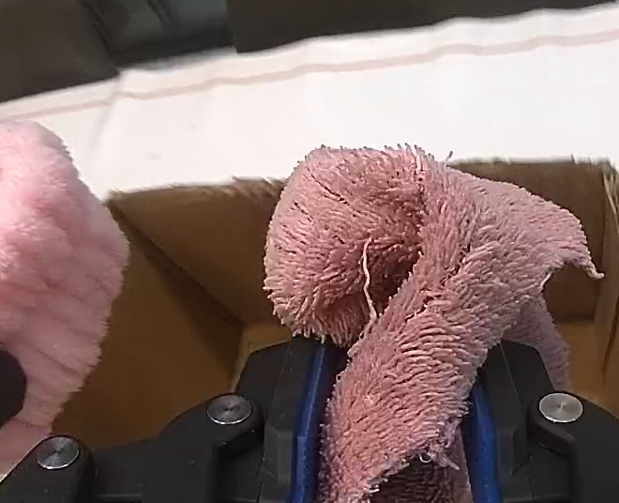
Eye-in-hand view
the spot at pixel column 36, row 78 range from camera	67.9 cm
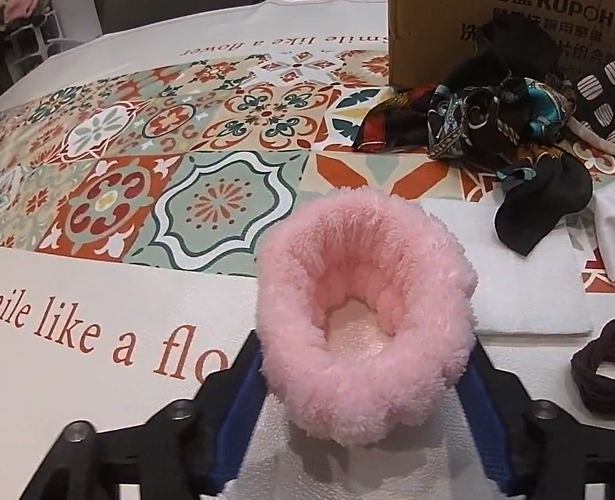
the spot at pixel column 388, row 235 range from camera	11.8 cm
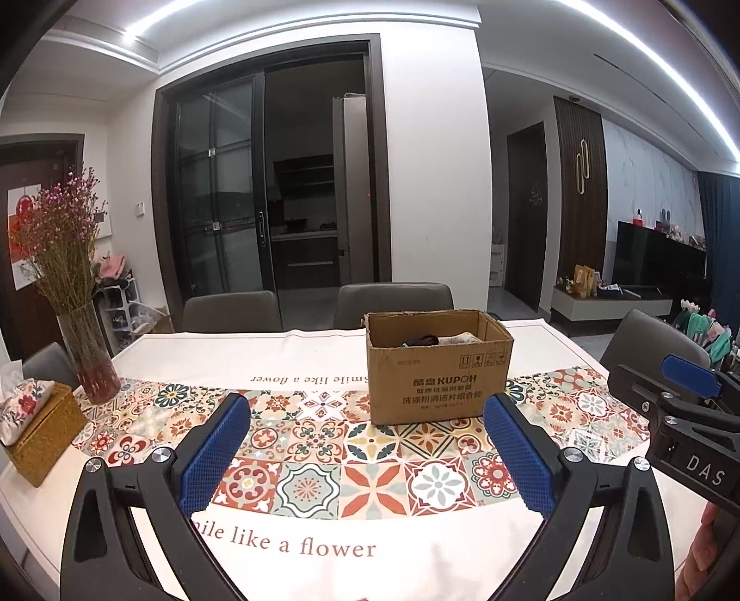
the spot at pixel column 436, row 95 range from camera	120.7 cm
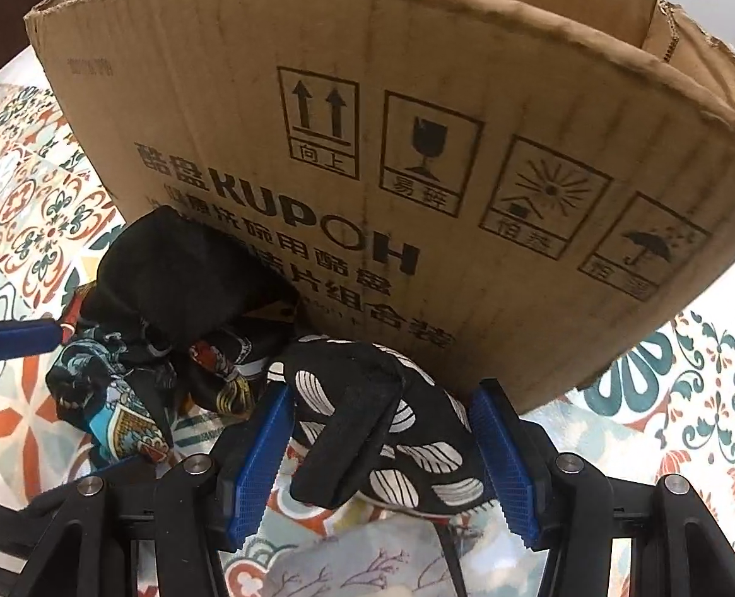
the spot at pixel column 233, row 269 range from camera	11.9 cm
